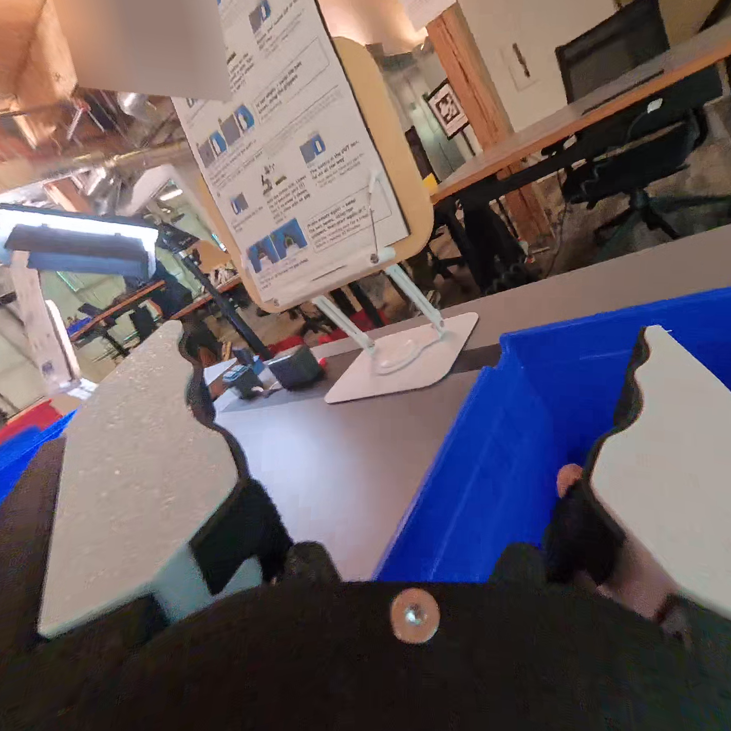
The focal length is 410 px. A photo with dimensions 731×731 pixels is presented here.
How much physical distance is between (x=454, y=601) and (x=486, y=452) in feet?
0.63

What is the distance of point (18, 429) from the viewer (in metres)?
1.87

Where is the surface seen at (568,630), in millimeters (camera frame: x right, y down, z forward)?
(25, 31, 49)

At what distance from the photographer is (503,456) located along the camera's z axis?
244 mm

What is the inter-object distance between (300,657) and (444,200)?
6.527ft

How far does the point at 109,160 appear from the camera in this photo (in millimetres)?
4888

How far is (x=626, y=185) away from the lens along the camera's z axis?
1.48m

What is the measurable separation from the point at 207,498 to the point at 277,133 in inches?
20.23

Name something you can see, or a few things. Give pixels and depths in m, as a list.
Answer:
- instruction sheet [295,136]: 0.469 m
- blue bin [482,478]: 0.229 m

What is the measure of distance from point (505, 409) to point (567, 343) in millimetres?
58

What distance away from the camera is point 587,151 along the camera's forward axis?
131.8 cm

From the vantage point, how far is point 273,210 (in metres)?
0.54

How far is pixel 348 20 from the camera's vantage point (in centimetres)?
464.5

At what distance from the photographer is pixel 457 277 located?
2.92m

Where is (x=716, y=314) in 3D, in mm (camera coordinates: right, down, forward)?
(182, -26, 190)
